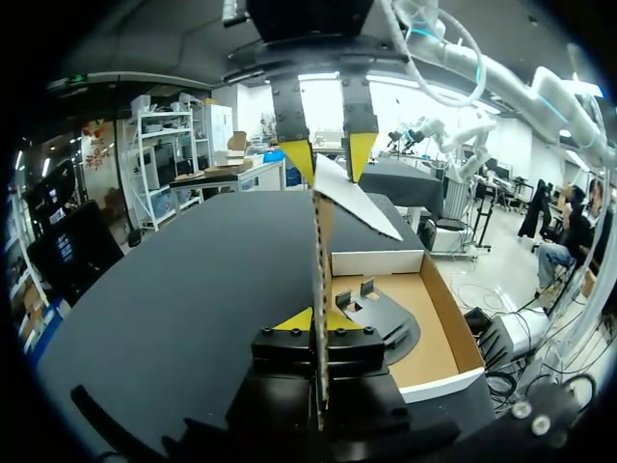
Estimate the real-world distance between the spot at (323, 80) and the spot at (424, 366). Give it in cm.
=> Just about 505.5 cm.
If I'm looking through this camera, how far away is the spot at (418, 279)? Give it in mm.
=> Close to 265 mm.
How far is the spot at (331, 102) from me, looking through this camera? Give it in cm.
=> Estimated at 382.3 cm.
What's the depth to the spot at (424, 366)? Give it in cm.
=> It's 15.3 cm away.
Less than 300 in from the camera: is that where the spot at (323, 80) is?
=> yes
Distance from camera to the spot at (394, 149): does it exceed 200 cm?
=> yes
